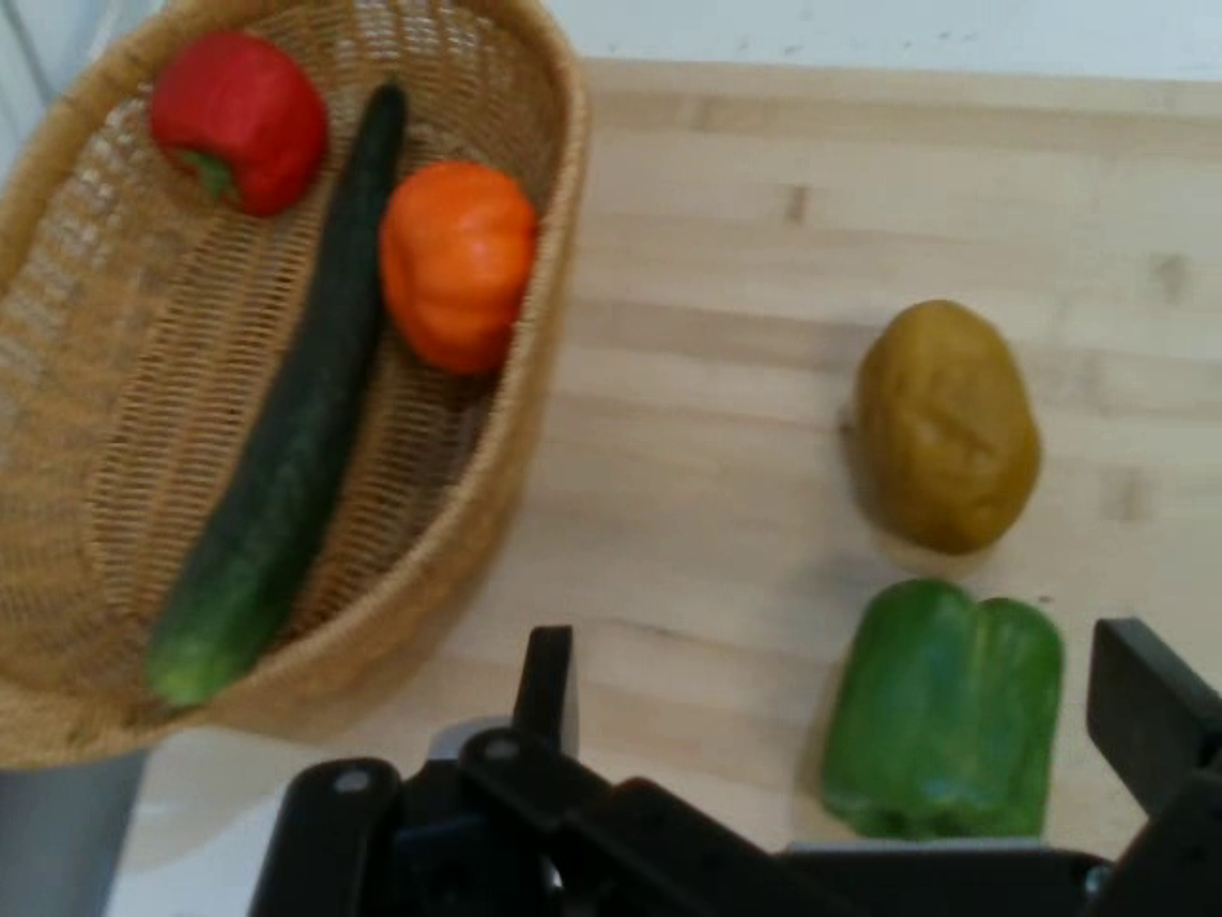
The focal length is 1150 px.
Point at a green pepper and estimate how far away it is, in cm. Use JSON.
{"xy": [946, 713], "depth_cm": 34.8}
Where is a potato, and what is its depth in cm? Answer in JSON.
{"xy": [946, 426], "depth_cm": 39.0}
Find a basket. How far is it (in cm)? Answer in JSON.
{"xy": [518, 440], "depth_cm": 42.7}
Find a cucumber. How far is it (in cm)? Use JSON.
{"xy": [289, 461], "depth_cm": 40.9}
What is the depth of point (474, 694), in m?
0.440
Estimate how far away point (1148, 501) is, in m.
0.420
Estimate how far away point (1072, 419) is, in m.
0.440
